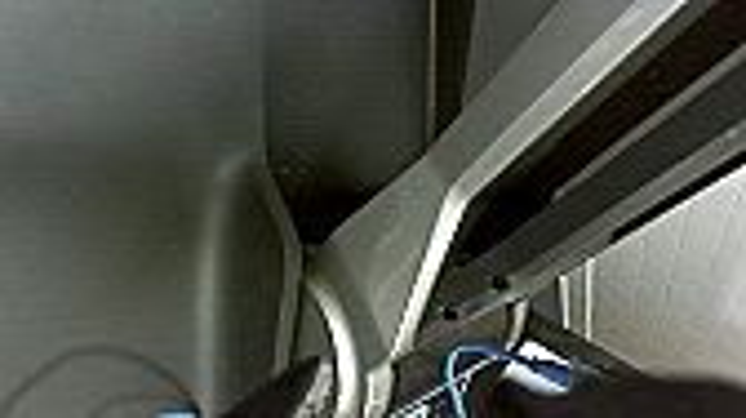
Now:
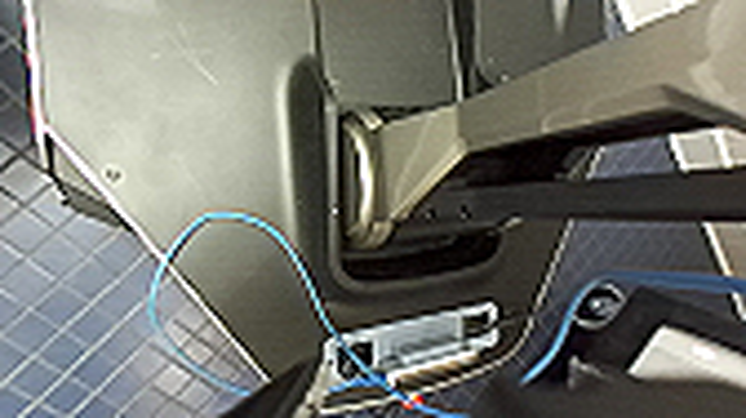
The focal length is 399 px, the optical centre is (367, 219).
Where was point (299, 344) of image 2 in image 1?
out of view
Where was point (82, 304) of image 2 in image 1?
out of view
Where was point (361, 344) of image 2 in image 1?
out of view
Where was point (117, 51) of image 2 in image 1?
out of view
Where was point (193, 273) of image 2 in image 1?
out of view
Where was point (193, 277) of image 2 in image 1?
out of view
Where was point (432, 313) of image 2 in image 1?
out of view
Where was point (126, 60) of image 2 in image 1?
out of view
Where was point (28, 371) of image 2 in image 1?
out of view
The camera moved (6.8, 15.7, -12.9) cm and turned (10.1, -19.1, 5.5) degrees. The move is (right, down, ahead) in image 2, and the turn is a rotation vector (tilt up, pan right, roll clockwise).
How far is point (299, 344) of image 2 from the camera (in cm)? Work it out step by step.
Same point in image 1: out of view, so can't triangulate
Estimated depth ≈ 39.2 cm
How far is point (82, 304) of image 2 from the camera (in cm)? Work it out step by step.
Same point in image 1: out of view, so can't triangulate
Estimated depth ≈ 60.0 cm
